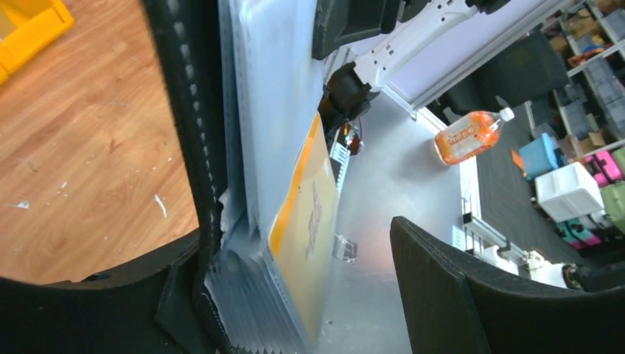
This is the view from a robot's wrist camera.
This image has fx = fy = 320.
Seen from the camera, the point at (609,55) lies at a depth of 417.9 cm.
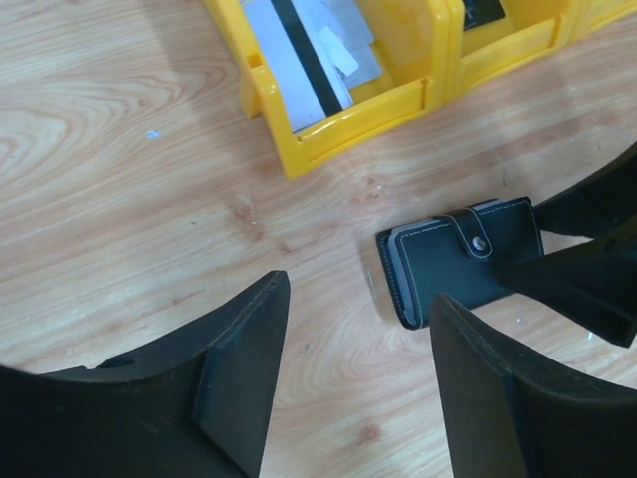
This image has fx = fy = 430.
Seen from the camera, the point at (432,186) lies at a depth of 31.6 cm.
